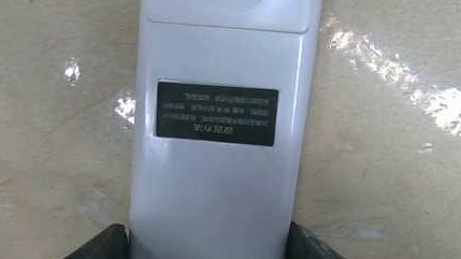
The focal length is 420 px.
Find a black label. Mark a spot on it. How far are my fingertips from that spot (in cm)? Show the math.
Where the fingertips would meet: pixel (207, 234), depth ≈ 14.9 cm
Black label: pixel (195, 112), depth ≈ 12.9 cm
Ahead = object depth − fingertip depth = 12.9 − 14.9 = -2.0 cm
Right of the fingertips ≈ -0.4 cm
Down from the fingertips ≈ -4.0 cm
Straight-line distance = √(ahead² + right² + down²) = √((-2.0)² + (-0.4)² + (-4.0)²) = 4.5 cm
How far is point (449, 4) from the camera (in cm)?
12.9
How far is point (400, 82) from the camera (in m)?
0.136
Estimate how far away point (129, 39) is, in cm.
14.5
